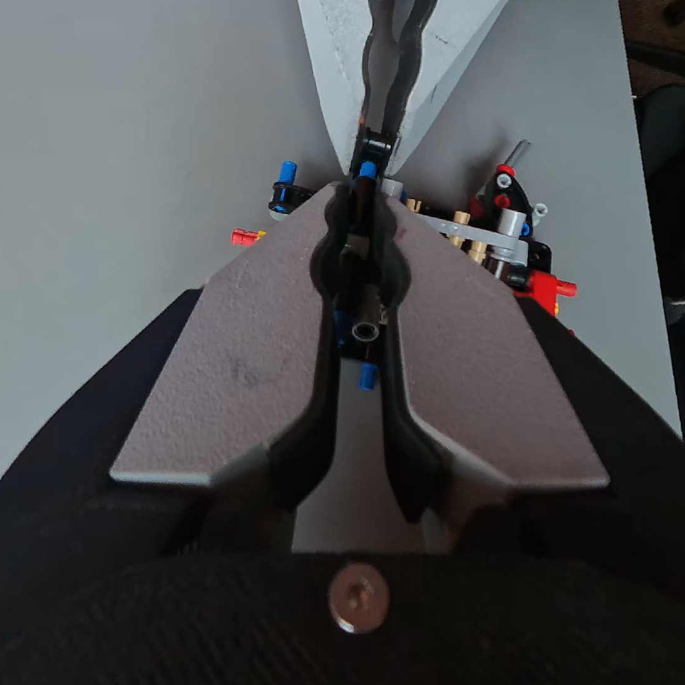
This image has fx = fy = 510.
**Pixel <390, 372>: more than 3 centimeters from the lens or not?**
Yes.

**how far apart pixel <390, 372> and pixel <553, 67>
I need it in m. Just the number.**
0.197

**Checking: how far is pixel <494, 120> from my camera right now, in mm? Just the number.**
195

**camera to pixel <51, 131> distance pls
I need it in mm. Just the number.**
163

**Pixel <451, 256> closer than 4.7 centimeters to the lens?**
No.

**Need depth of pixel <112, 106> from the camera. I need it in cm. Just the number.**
16.7

